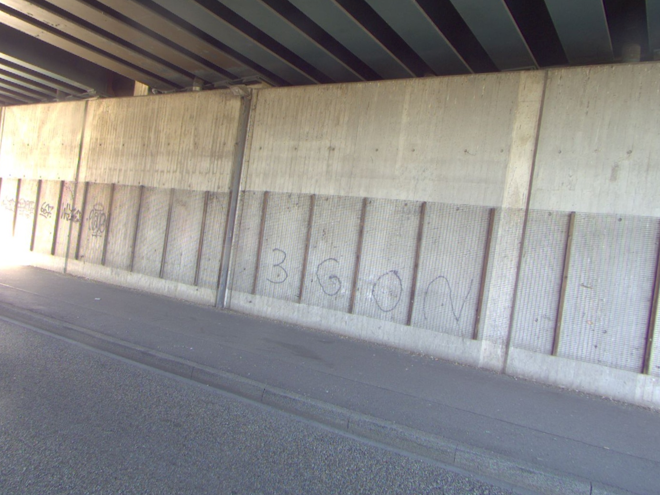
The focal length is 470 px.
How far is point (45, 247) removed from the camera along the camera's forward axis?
41.2 ft

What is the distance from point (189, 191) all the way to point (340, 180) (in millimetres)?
3694

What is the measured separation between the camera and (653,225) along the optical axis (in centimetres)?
678

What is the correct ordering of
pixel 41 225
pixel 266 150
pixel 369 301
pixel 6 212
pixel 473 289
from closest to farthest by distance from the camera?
pixel 473 289
pixel 369 301
pixel 266 150
pixel 41 225
pixel 6 212

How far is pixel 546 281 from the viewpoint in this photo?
7.23 meters

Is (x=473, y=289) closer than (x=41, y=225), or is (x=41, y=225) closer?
(x=473, y=289)

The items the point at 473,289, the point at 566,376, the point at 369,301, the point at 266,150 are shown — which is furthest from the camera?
the point at 266,150

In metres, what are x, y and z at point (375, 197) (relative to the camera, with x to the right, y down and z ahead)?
(0.79, -0.84, 8.46)

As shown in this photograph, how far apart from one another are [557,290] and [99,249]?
10170 millimetres

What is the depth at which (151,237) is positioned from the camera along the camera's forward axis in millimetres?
10765

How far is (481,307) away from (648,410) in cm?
237

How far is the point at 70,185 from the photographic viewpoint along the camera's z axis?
1230 cm

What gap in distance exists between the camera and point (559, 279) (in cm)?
717

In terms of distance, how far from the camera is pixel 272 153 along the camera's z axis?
373 inches

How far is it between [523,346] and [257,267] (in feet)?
16.0

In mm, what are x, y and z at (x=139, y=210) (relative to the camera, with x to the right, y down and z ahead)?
(-4613, -848, 11015)

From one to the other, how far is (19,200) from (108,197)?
4.04 metres

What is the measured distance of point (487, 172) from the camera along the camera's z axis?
7717 mm

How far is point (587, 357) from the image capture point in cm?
694

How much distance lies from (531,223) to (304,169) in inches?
159

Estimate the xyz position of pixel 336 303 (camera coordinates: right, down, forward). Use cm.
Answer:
(10, 98, 862)

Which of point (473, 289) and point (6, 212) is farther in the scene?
point (6, 212)

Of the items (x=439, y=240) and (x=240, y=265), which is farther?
(x=240, y=265)
